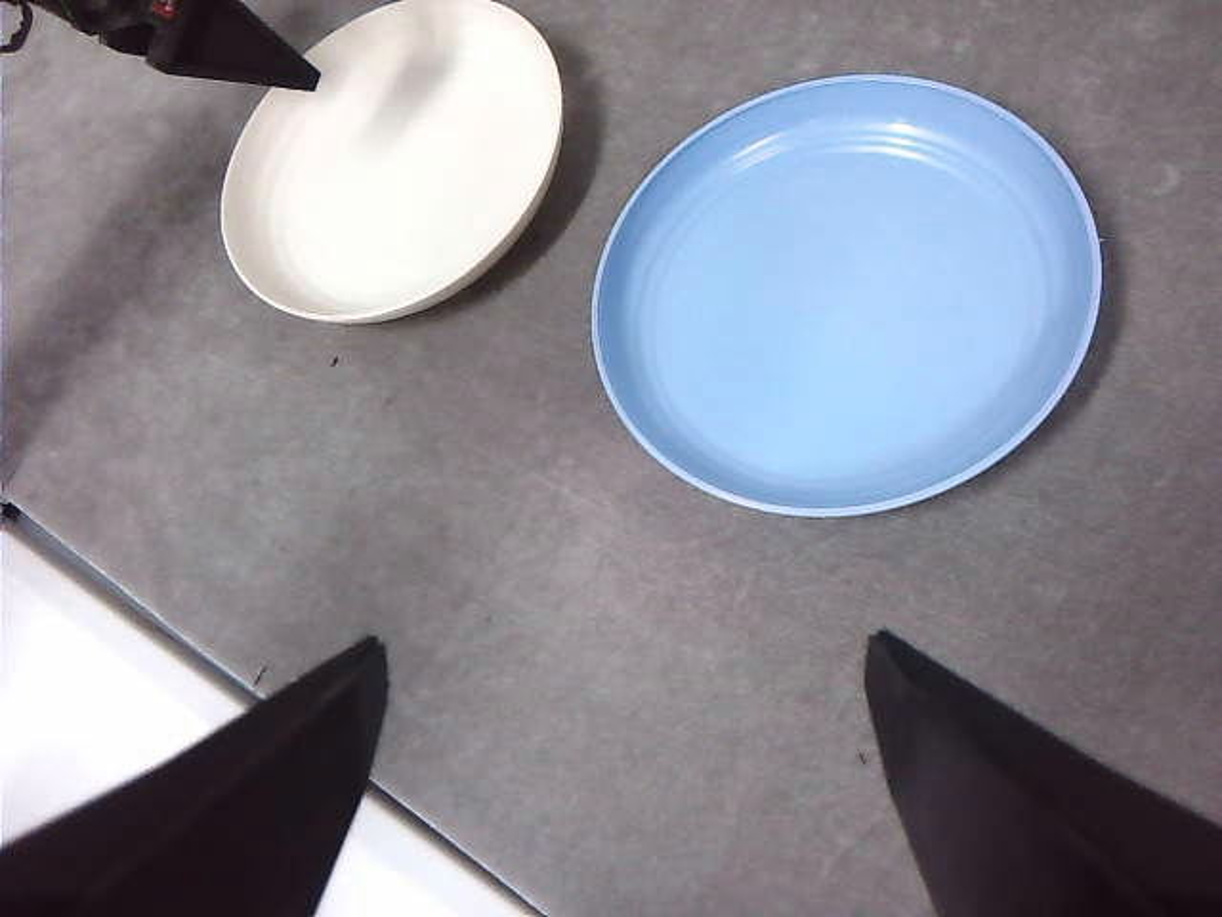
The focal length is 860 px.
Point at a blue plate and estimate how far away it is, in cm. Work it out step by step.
Location: (846, 287)
Edge pixels: (594, 296), (1098, 296)
Apparent size = 1098 - 594 = 504 px
Real size ~ 19.7 cm
Depth = focal length * real size / apparent size = 860 * 19.7 / 504 = 33.6 cm
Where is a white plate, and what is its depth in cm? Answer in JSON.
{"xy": [379, 186], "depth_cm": 47.2}
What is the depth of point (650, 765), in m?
0.33
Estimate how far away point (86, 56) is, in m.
0.60
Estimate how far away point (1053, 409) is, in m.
0.33
